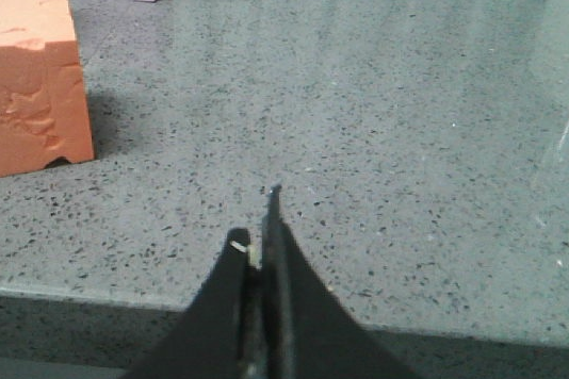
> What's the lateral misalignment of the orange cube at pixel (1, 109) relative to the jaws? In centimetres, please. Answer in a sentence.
To line the gripper up with the orange cube at pixel (1, 109), it needs to move 10.2 centimeters left.
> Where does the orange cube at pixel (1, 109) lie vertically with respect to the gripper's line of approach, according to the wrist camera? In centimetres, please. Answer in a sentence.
In the tool frame, the orange cube at pixel (1, 109)'s up/down displacement from the approach line is 0.3 centimeters up.
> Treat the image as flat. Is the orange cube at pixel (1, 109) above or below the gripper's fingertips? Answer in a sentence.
The orange cube at pixel (1, 109) appears above the gripper's fingertips in the image.
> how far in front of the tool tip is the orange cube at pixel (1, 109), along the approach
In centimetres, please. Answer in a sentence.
The forward offset of the orange cube at pixel (1, 109) from the gripper's fingertips along the approach axis is 9.8 centimeters.
